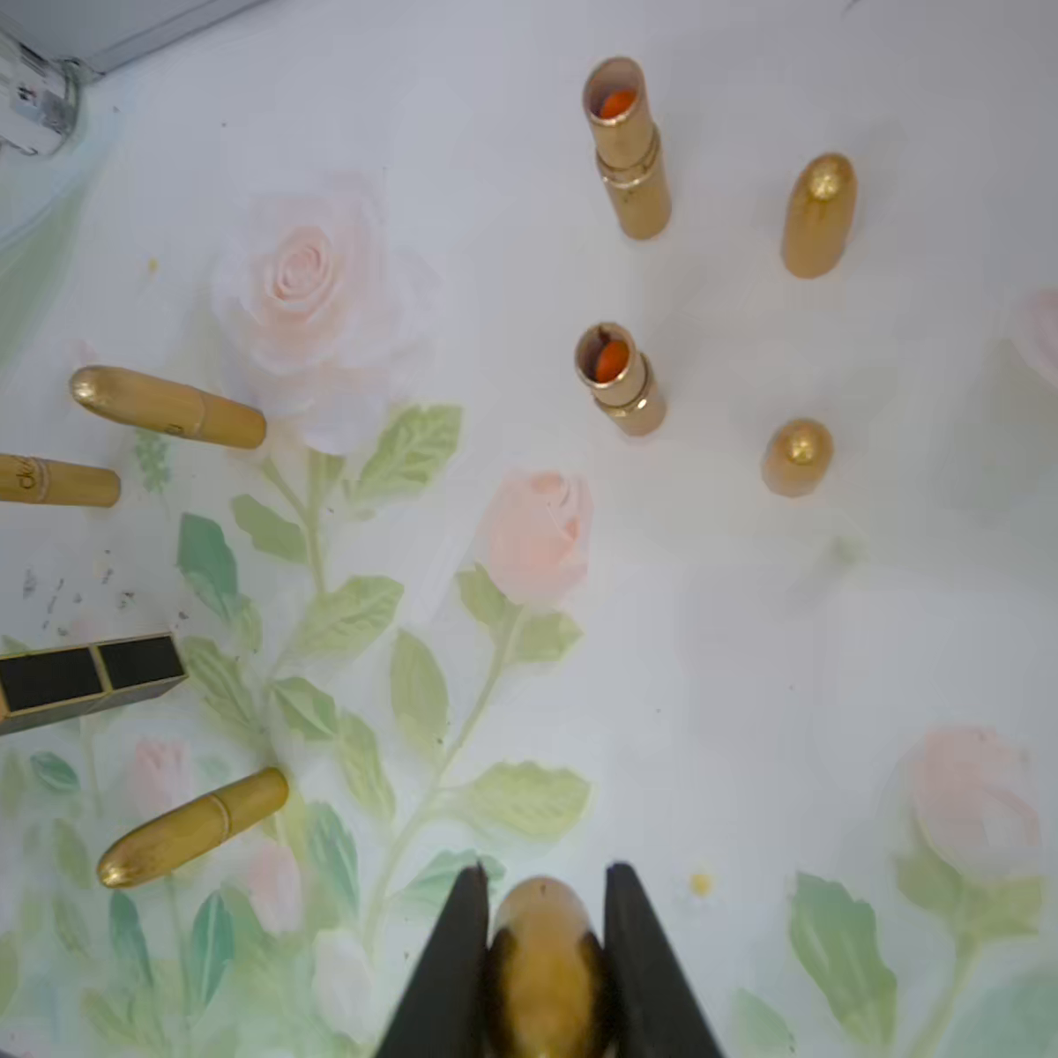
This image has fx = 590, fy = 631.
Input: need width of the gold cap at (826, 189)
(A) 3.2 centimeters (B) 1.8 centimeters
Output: B
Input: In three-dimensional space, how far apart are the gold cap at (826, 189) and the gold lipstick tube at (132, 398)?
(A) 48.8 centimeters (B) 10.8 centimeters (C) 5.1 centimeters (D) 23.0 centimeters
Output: D
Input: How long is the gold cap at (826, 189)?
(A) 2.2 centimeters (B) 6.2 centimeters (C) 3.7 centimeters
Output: C
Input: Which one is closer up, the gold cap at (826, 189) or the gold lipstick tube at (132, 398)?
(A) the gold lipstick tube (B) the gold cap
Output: B
